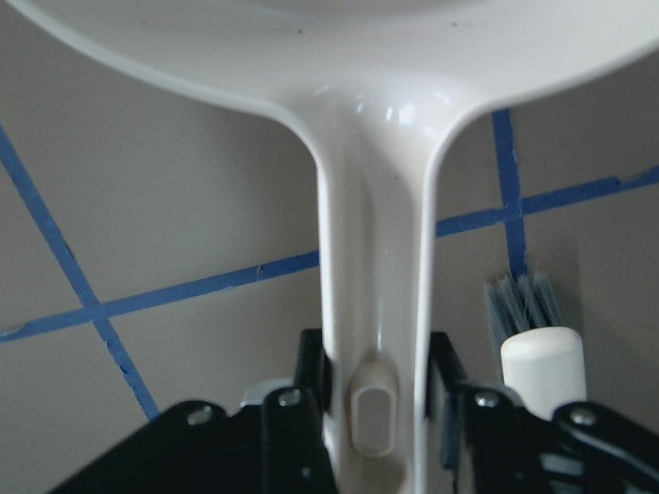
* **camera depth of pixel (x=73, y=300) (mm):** 272
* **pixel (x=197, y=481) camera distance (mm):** 95
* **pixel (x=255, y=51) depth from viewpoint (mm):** 158
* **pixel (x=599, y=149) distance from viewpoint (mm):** 242
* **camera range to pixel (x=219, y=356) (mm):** 286
